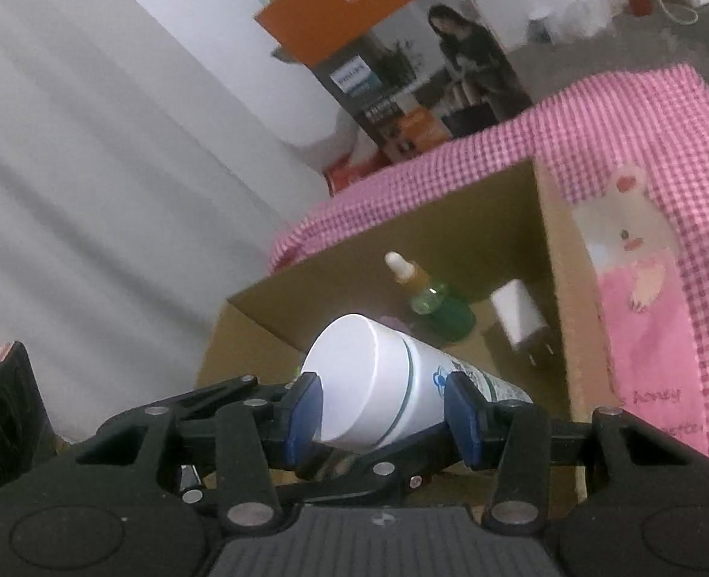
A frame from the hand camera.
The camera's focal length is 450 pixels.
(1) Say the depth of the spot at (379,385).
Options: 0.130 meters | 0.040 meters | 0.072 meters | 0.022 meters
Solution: 0.130 meters
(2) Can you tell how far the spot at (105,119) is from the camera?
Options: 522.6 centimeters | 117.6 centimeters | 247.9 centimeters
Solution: 117.6 centimeters
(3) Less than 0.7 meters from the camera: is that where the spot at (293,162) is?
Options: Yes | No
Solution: No
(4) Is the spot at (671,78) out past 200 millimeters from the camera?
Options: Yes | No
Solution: Yes
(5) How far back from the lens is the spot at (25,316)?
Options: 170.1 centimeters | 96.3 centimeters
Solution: 96.3 centimeters
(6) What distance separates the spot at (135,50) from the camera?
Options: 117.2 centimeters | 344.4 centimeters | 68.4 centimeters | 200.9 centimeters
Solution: 117.2 centimeters
